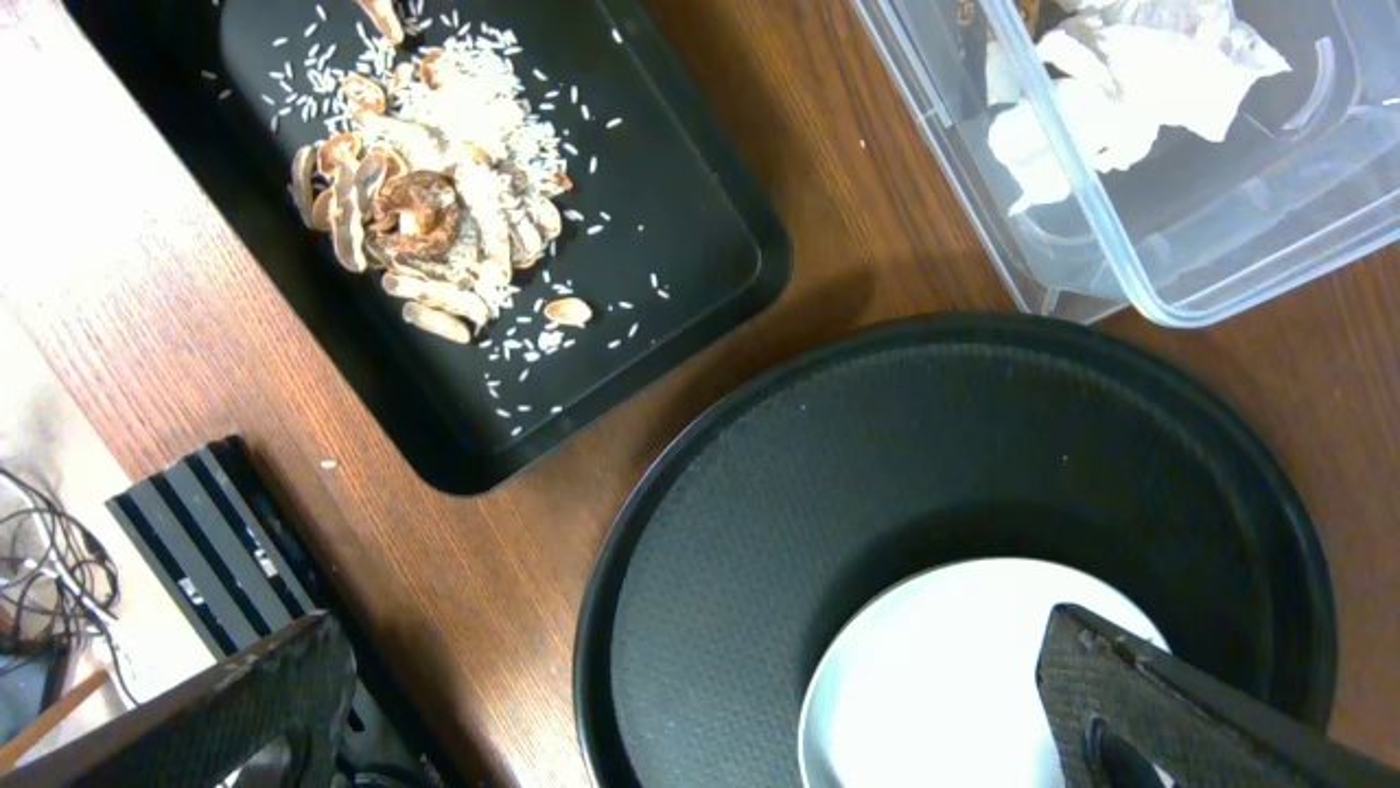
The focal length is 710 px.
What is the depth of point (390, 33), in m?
0.31
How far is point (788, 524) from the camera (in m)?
0.35
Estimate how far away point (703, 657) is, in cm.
35.9
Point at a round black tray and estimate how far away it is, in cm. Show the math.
Pixel: (974, 436)
Edge pixels: (590, 582), (1299, 502)
Span in pixels = sqrt((1299 - 590)^2 + (582 - 502)^2) = 713 px
Real span: about 33.4 cm
Depth = focal length * real span / span in pixels = 710 * 33.4 / 713 = 33.3 cm
